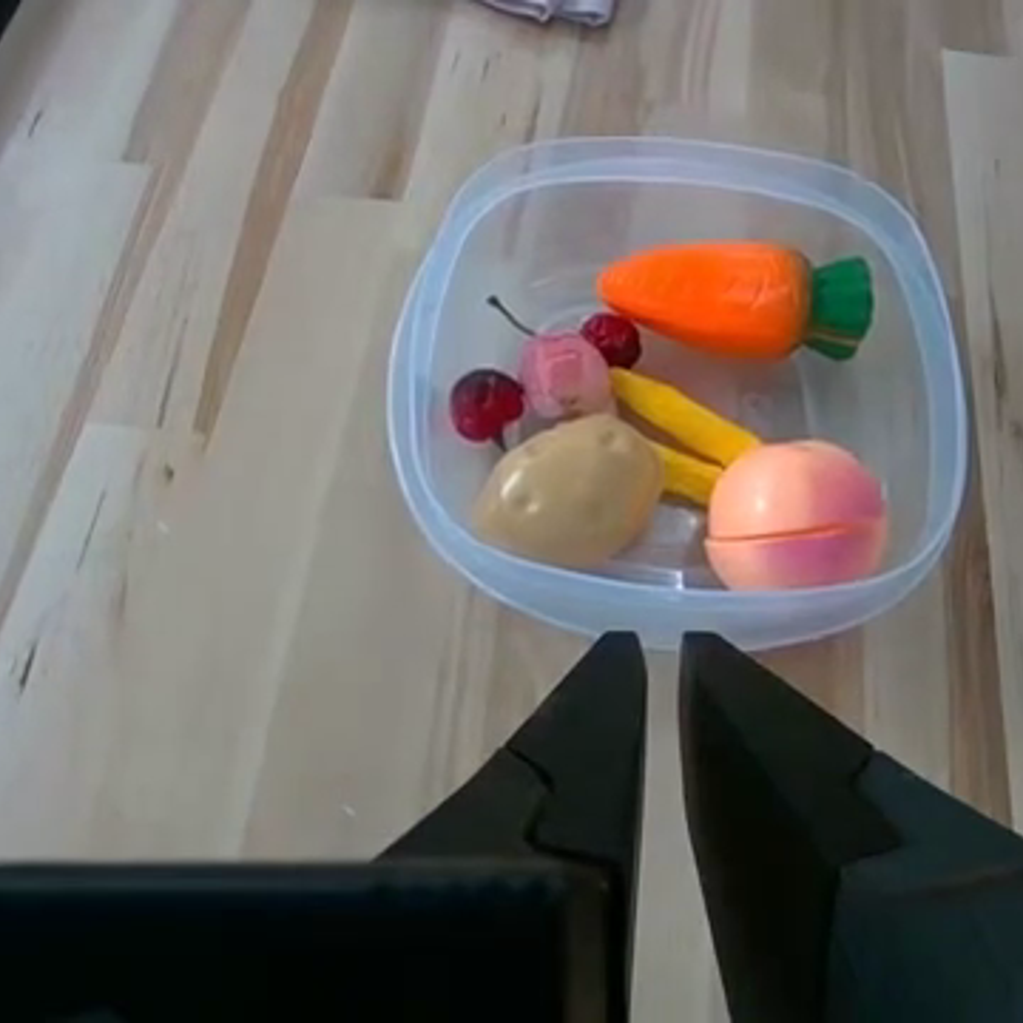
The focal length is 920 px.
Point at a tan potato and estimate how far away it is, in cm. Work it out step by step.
Pixel: (569, 498)
Edges: (538, 560), (611, 415)
Span in pixels = sqrt((611 - 538)^2 + (560 - 415)^2) = 162 px
True span: about 4.9 cm
Distance = focal length * true span / span in pixels = 920 * 4.9 / 162 = 27.8 cm
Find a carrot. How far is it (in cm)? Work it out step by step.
Pixel: (734, 296)
Edges: (600, 295), (873, 303)
Span in pixels = sqrt((873 - 600)^2 + (303 - 295)^2) = 273 px
True span: about 9.1 cm
Distance = focal length * true span / span in pixels = 920 * 9.1 / 273 = 30.7 cm
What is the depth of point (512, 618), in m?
0.294
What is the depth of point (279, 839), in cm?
26.1
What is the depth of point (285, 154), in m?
0.372
